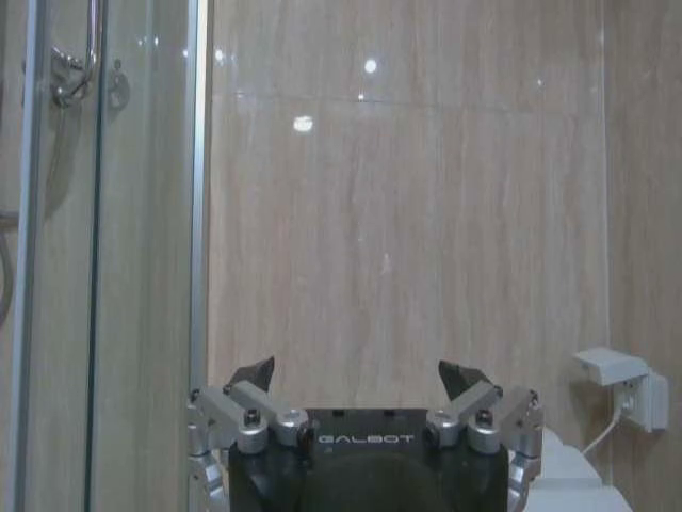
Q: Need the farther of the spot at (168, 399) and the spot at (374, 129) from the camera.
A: The spot at (374, 129).
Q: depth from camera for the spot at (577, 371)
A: 82.4cm.
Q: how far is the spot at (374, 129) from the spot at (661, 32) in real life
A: 68.8cm.
